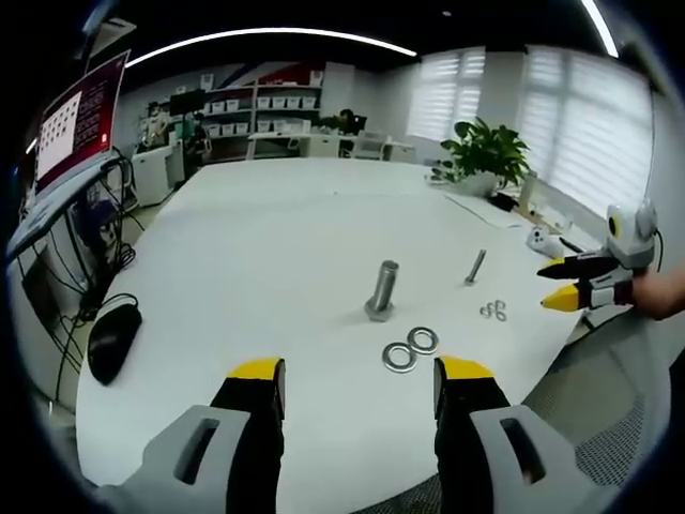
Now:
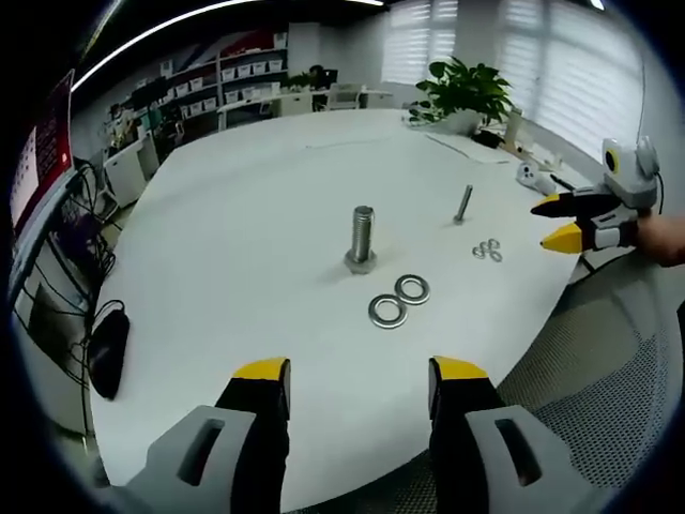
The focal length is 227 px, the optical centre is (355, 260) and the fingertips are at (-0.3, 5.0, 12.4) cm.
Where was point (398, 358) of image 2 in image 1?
[406, 399]
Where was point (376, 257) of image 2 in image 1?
[393, 308]
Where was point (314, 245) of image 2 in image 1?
[336, 290]
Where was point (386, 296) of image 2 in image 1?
[399, 344]
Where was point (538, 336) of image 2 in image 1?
[535, 391]
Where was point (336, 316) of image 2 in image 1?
[352, 356]
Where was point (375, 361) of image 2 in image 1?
[384, 399]
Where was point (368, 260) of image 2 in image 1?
[386, 310]
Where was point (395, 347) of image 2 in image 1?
[403, 389]
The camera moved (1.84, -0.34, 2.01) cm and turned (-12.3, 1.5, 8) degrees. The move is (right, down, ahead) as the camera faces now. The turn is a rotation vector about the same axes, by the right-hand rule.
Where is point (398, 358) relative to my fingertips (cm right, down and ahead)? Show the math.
Same point in image 1: (406, 399)
Lens distortion: too large to triangulate
Depth by eye ≈ 17.3 cm
Right of the camera ≈ 3.6 cm
Down from the camera ≈ 8.1 cm
From the fingertips = (right, down, depth) - fingertips = (3.6, 8.1, 17.3) - (-0.3, 5.0, 12.4) = (3.9, 3.1, 4.9) cm
Would closing now pinch that exact spot? no
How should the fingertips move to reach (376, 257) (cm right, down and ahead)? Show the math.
Same point in image 1: (393, 308)
Lens distortion: too large to triangulate
Depth by eye ≈ 24.2 cm
Right of the camera = (x - centre x) × depth / focal length = (376 - 355) × 24.2 / 227 = 2.2 cm
Down from the camera = (y - centre y) × depth / focal length = (257 - 260) × 24.2 / 227 = -0.3 cm
From the fingertips = (right, down, depth) - fingertips = (2.2, -0.3, 24.2) - (-0.3, 5.0, 12.4) = (2.5, -5.3, 11.8) cm
Would closing now pinch that exact spot? no
